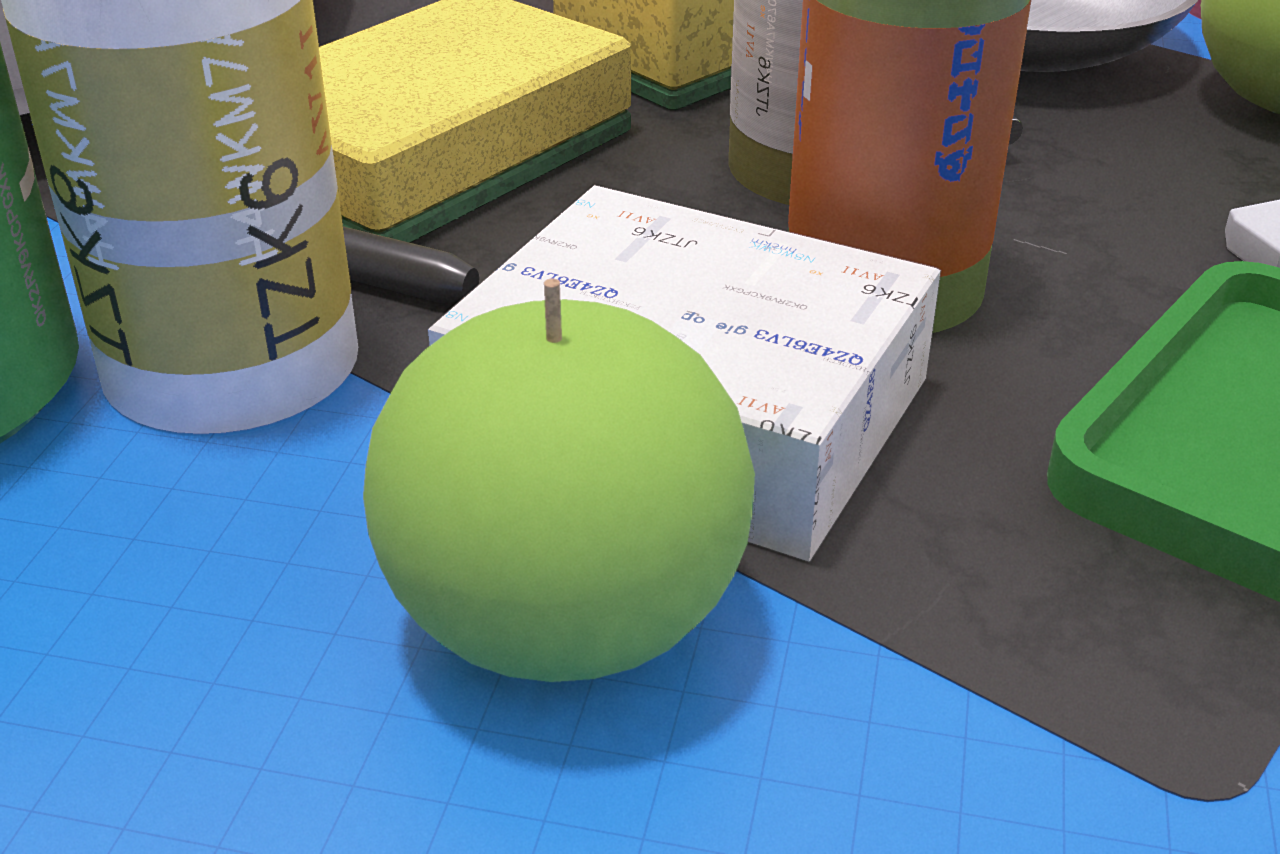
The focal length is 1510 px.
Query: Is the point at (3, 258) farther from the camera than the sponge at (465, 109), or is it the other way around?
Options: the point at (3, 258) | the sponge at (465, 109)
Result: the sponge at (465, 109)
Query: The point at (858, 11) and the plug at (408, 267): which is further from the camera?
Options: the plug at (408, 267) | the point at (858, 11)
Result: the plug at (408, 267)
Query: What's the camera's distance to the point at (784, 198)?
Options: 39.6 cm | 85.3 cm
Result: 39.6 cm
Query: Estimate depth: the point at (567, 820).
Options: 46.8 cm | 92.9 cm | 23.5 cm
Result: 23.5 cm
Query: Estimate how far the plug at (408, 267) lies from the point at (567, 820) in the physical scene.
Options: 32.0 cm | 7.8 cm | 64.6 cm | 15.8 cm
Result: 15.8 cm
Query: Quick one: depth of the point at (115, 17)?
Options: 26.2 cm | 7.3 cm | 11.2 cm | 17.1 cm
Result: 26.2 cm
